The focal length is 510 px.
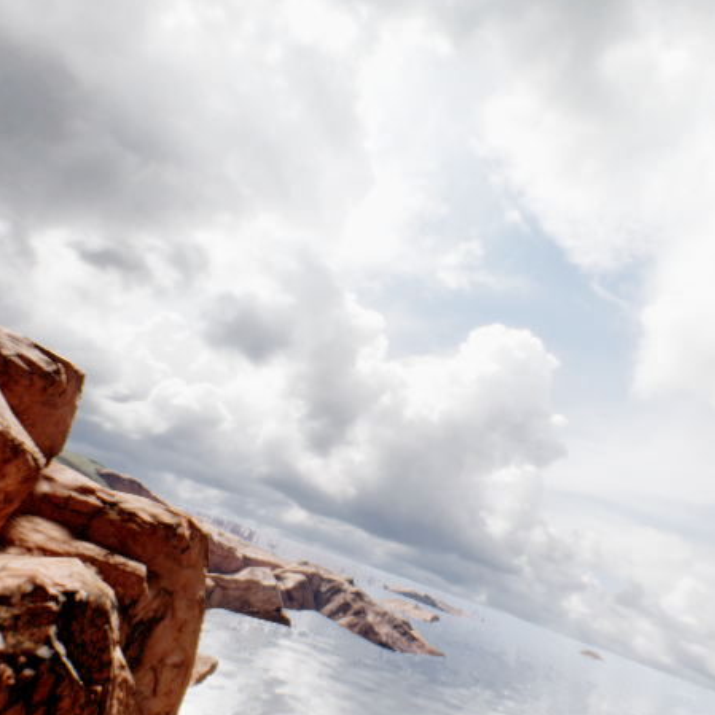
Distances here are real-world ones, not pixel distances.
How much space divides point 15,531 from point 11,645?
1634cm

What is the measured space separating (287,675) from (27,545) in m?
56.5

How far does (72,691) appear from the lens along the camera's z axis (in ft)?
87.3

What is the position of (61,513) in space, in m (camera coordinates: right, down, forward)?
(-23.75, 12.84, 43.88)

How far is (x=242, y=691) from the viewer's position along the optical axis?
6819cm

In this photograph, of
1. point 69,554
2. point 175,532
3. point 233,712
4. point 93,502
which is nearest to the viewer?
point 69,554

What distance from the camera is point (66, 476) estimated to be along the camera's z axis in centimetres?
4681

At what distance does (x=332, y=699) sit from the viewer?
7574 cm

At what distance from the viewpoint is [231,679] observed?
71.5 meters

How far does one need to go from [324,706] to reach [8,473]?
202ft

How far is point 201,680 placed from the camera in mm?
66939

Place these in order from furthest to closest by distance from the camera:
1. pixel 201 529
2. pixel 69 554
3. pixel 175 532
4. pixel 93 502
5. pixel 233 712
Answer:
pixel 233 712 → pixel 201 529 → pixel 175 532 → pixel 93 502 → pixel 69 554

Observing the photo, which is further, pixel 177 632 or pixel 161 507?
pixel 161 507

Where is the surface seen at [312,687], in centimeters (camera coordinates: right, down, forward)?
(-630, 5101, 7886)

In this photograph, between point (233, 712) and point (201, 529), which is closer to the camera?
point (201, 529)

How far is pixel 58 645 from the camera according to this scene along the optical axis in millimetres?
26912

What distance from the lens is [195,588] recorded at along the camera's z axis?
5168 centimetres

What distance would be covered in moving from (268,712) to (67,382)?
49.0m

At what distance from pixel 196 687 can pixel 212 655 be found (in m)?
7.49

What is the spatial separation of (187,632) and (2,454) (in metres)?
28.1

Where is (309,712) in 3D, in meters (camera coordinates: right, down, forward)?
(-5.86, 47.42, 68.06)

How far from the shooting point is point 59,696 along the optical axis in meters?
25.9

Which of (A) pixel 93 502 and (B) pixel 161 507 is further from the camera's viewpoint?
(B) pixel 161 507
